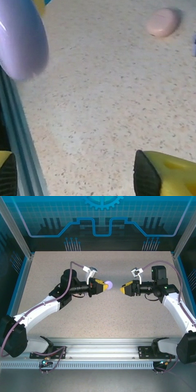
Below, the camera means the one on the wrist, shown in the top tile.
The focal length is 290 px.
I'm wondering whether the pink case at 162,22 is less wide than 2.1 cm. Reply YES or NO.
=> NO
Let me know the depth of the pink case at 162,22. Report lengths in cm. Round it.
=> 43
